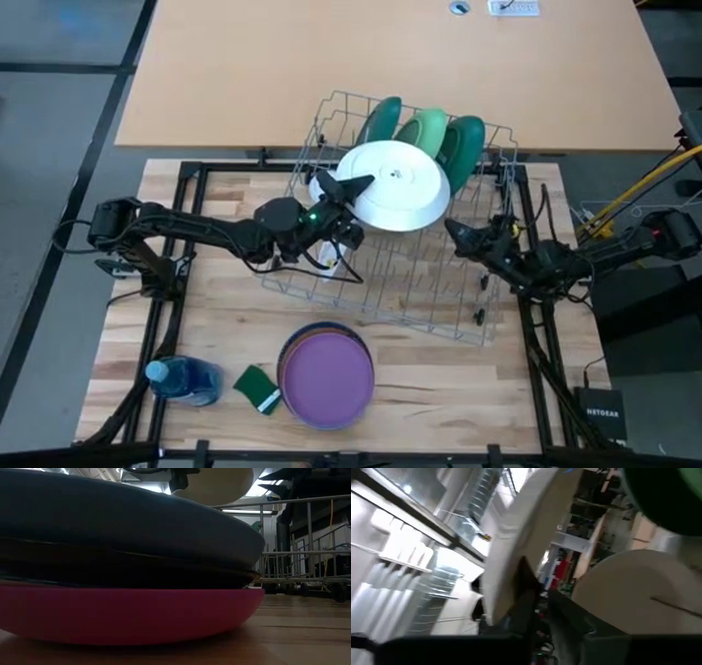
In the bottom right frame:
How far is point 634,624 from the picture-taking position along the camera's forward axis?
11.81 inches

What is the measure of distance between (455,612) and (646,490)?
12.305 feet

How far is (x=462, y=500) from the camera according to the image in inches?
110.23

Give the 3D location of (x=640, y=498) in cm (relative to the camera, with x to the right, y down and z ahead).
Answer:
(16.4, -9.6, 25.1)

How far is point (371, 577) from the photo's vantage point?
162.7 centimetres

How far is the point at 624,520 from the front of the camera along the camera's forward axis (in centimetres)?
405.2

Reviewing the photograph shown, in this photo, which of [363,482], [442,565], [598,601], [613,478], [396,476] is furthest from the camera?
[613,478]

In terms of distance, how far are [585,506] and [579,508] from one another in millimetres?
179

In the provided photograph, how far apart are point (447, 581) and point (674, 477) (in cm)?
288.5

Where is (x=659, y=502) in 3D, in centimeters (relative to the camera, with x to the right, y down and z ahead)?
(19.0, -9.0, 25.2)

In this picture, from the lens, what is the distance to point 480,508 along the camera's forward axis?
2.929m

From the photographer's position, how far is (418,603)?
2.322 m

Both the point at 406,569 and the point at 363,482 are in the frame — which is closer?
the point at 363,482

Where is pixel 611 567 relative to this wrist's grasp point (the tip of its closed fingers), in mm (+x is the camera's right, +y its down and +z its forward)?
(122, -16, 165)

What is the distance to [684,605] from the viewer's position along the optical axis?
291 millimetres

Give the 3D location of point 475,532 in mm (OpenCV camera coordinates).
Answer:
(-871, -567, 3093)

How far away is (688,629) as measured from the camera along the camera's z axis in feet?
0.955

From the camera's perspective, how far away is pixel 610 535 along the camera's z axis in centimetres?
440.3

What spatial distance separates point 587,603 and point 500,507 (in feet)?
13.729

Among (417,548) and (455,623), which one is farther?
(455,623)

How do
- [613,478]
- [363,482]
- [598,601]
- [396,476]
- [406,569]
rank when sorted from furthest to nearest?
1. [613,478]
2. [406,569]
3. [396,476]
4. [363,482]
5. [598,601]

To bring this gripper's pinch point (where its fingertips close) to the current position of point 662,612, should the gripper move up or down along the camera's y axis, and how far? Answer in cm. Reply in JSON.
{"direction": "down", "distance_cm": 6.1}

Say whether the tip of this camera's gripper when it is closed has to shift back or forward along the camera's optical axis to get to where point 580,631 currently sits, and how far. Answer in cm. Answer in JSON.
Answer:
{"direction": "back", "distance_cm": 5.0}

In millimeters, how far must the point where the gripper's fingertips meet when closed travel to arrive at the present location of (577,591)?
176

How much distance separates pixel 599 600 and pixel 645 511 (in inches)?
5.78

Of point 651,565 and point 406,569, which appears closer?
point 651,565

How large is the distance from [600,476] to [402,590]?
3.864m
